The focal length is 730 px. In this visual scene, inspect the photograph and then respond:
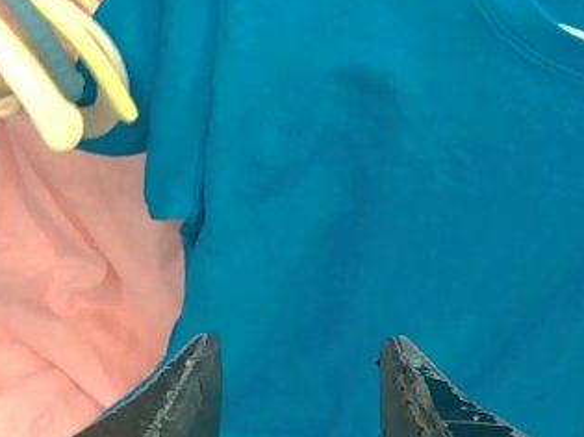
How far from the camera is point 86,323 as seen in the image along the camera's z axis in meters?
0.654

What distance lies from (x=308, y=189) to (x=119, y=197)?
0.694 ft

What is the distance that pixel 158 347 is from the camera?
0.641m

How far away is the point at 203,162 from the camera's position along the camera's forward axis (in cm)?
41.0

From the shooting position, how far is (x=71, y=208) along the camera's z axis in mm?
652

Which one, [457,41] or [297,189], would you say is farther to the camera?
[297,189]

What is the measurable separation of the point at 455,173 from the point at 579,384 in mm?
165

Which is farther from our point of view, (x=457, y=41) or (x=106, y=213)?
(x=106, y=213)

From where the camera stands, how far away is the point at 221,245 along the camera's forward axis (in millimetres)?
433

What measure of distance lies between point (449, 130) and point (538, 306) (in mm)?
122

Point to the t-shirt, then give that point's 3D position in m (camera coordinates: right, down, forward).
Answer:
(494, 167), at (0.106, -0.026, 0.381)

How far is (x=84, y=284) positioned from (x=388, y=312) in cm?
33.5

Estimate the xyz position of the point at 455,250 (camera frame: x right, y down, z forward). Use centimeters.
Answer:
(9.3, 1.9, 41.1)

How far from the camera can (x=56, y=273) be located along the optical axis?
691mm

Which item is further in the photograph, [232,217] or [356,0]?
[232,217]

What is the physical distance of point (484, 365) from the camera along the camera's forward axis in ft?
1.465

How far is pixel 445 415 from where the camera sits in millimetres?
98

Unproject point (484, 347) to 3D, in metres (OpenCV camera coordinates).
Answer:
(0.118, 0.079, 0.438)
